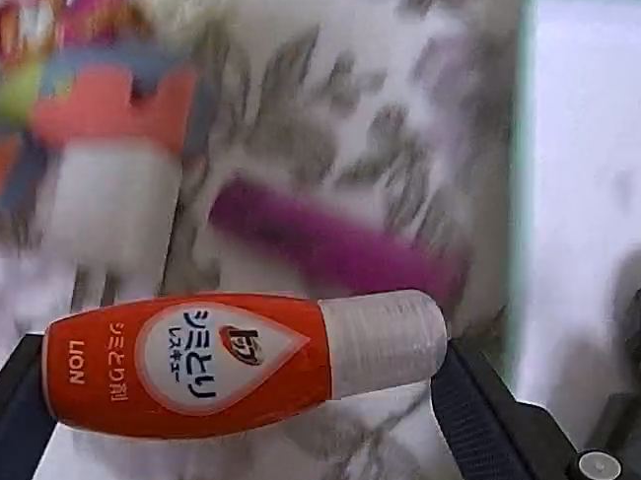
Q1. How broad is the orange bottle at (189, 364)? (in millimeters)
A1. roughly 24 millimeters

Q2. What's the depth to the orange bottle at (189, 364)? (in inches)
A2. roughly 3.9 inches

